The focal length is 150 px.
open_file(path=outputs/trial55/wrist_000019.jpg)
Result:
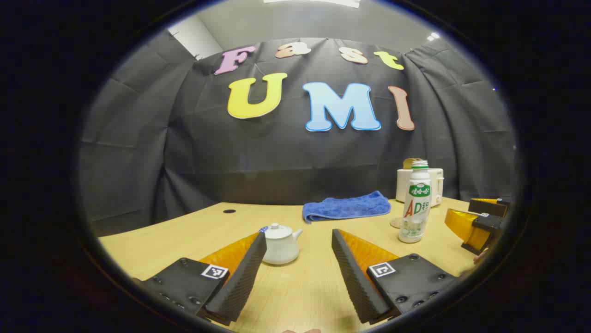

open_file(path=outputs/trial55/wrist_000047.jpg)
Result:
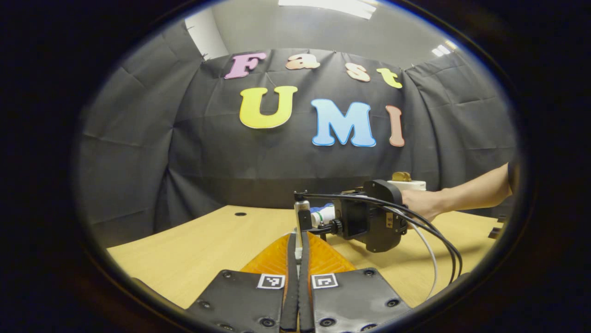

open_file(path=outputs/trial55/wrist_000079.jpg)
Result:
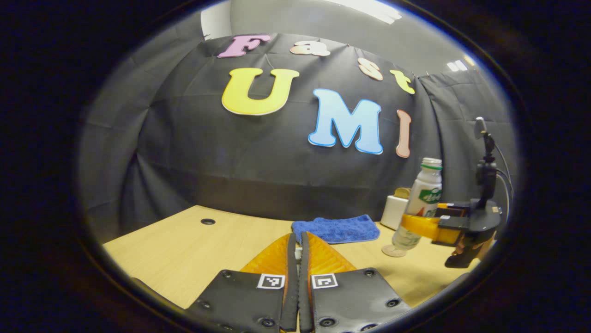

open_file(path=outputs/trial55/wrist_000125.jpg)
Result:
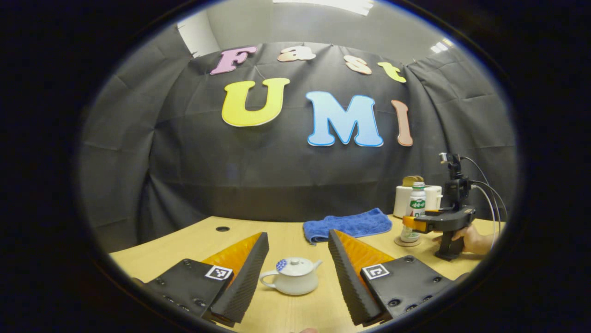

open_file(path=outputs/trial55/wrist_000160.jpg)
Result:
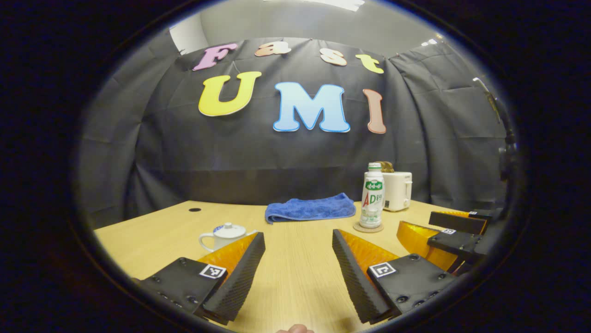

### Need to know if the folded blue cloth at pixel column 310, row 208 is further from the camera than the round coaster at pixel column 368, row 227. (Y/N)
Y

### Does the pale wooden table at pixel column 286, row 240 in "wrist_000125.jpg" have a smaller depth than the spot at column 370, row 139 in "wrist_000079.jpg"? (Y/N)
Y

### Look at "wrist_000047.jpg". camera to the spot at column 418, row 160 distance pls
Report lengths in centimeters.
76.9 centimeters

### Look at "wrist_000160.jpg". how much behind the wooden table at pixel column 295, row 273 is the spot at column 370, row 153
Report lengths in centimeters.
50.1 centimeters

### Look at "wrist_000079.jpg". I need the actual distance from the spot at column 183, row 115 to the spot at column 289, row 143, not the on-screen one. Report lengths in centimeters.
52.0 centimeters

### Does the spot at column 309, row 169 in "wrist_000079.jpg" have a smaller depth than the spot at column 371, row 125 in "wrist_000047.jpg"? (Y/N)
Y

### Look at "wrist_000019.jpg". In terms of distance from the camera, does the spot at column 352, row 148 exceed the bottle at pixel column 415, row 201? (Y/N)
Y

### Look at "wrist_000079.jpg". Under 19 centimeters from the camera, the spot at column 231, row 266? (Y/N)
N

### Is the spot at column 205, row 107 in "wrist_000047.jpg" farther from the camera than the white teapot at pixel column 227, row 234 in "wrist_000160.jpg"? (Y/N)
Y

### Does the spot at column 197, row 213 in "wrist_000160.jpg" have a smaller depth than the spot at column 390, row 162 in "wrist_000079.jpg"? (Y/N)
Y

